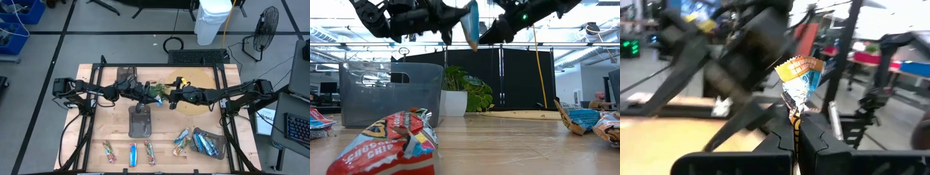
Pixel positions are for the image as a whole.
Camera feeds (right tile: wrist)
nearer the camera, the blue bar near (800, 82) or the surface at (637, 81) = blue bar near (800, 82)
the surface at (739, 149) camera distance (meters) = 0.419
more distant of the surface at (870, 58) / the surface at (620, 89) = surface at (870, 58)
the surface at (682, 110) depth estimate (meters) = 0.524
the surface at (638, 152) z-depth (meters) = 0.350
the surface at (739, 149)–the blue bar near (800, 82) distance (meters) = 0.378
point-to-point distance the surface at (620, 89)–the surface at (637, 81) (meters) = 0.353
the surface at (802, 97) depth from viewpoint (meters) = 0.096
